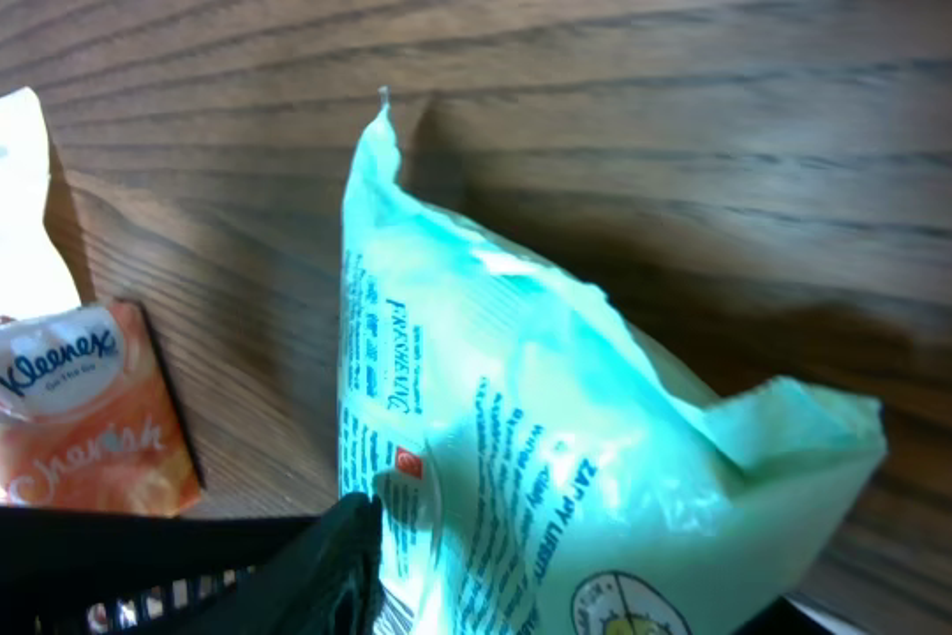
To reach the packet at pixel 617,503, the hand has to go right.
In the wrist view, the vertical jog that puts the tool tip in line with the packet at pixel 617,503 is 2.3cm up.
